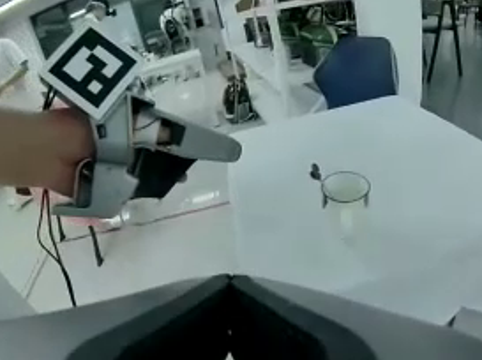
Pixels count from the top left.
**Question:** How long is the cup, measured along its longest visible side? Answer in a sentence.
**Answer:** I'd say 0.11 m.

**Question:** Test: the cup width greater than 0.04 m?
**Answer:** Yep.

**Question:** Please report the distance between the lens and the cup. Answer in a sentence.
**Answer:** That's 0.44 m.

